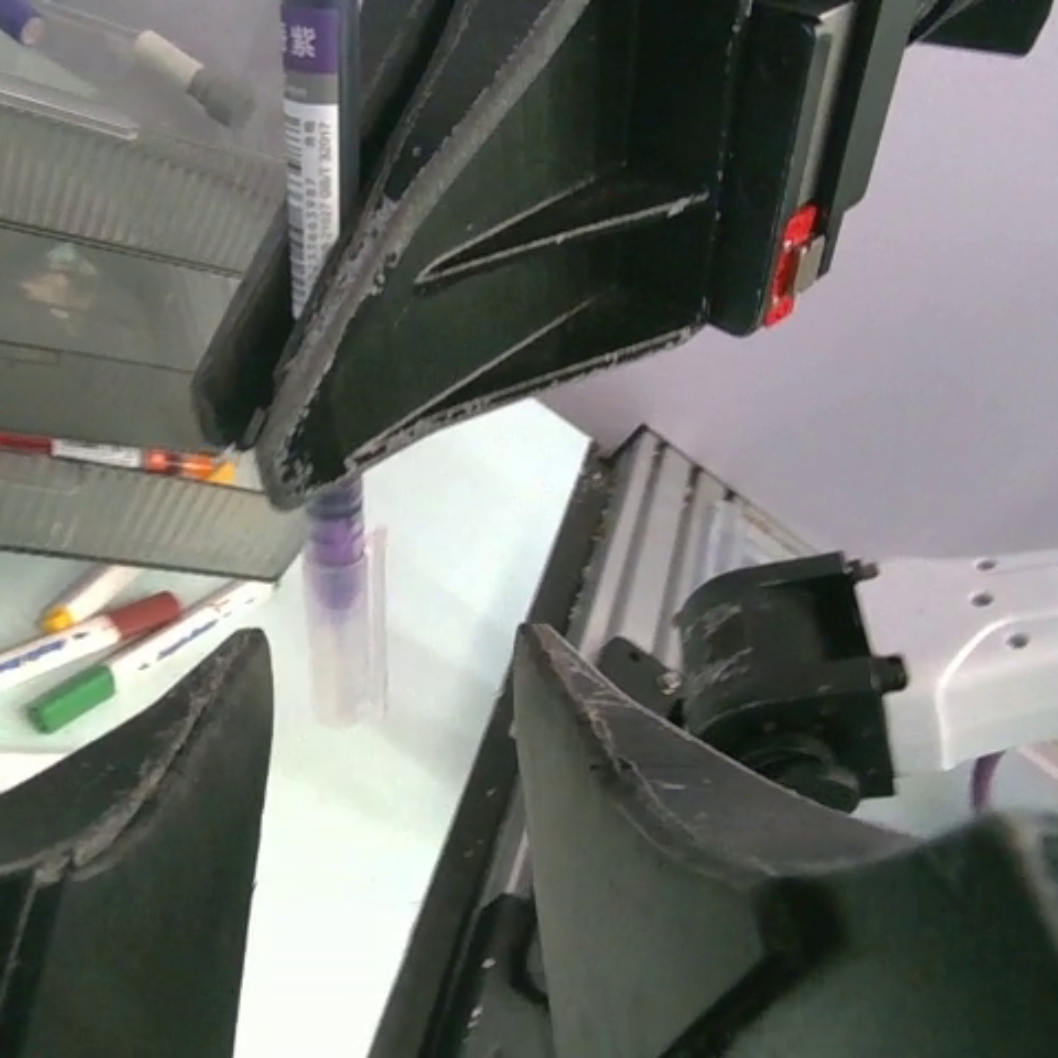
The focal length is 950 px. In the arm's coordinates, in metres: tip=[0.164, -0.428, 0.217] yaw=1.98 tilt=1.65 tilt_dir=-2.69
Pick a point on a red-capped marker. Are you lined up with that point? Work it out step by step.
Red-capped marker: pixel (67, 649)
Where the gripper would land if lowered vertically: (77, 1026)
Gap right in the picture ≈ -0.035 m
Gap up in the picture ≈ 0.118 m
Picture right, in the arm's axes = (cos(yaw), sin(yaw)) = (cos(1.98), sin(1.98)) = (-0.398, 0.917)
Picture up, in the arm's axes = (-sin(yaw), cos(yaw)) = (-0.917, -0.398)
Move = gap right × picture right + gap up × picture up = -0.035 × (-0.398, 0.917) + 0.118 × (-0.917, -0.398) = (-0.094, -0.079) m
Goal = tip + move = (0.164, -0.428) + (-0.094, -0.079) = (0.070, -0.507) m
Length of the move = √((-0.094)² + (-0.079)²) = 0.123 m
Lined up (within 0.02 m)? 0.123 ≥ 0.02, so no
